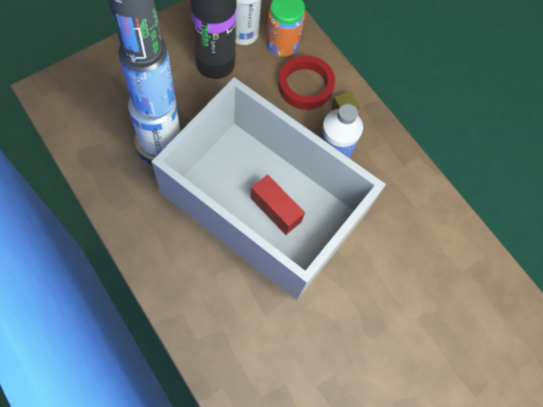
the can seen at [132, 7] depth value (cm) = 62.7
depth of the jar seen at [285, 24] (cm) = 99.1
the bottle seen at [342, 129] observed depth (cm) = 89.2
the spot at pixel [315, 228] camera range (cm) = 93.7
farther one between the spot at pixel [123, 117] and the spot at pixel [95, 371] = spot at pixel [123, 117]
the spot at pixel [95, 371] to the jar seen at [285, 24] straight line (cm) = 66.5
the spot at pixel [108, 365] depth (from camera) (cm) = 85.2
